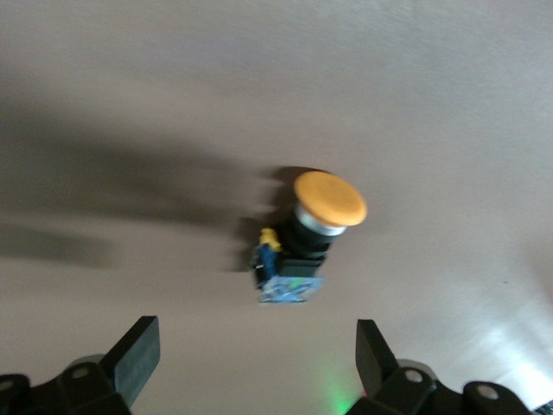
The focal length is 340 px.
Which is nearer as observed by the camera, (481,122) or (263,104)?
(263,104)

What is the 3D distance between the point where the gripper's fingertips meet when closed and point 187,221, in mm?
70

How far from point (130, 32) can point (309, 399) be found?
421 millimetres

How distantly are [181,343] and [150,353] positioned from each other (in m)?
0.117

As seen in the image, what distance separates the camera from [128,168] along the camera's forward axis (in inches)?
5.90

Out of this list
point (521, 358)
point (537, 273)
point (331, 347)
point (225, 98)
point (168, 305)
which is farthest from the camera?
point (521, 358)

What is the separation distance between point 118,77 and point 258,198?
8.8 centimetres

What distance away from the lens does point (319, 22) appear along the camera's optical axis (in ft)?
0.440

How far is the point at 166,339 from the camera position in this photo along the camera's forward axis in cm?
24.2

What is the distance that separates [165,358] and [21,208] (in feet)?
0.529

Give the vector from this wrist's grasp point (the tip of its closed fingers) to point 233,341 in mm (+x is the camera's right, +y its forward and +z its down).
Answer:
(-26, 105, 43)

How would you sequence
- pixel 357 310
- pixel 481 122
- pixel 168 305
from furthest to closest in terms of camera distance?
pixel 357 310 → pixel 168 305 → pixel 481 122

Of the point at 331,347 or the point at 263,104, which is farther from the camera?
the point at 331,347

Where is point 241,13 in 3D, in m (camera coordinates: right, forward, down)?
(-0.014, 0.124, -0.074)

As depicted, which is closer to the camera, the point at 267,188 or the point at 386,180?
the point at 267,188

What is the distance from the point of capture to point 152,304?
0.701 feet

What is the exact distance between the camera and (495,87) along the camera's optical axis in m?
0.182

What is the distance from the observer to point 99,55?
0.393 feet

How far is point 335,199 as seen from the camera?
0.165 metres

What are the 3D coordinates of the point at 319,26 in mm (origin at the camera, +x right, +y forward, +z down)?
(16, 135, -75)

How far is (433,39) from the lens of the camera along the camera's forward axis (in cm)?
15.3

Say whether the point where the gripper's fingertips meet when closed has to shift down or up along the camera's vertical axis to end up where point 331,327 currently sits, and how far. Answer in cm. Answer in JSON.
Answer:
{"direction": "down", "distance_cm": 4.3}

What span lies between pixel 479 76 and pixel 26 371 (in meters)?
0.326

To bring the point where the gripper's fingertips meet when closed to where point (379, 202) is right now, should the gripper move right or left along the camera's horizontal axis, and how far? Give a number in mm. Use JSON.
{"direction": "right", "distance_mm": 75}

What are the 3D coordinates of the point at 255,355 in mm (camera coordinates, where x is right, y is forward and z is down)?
(-21, 296, 128)

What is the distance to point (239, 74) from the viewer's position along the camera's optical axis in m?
0.138

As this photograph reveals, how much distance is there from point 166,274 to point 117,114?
10.1cm
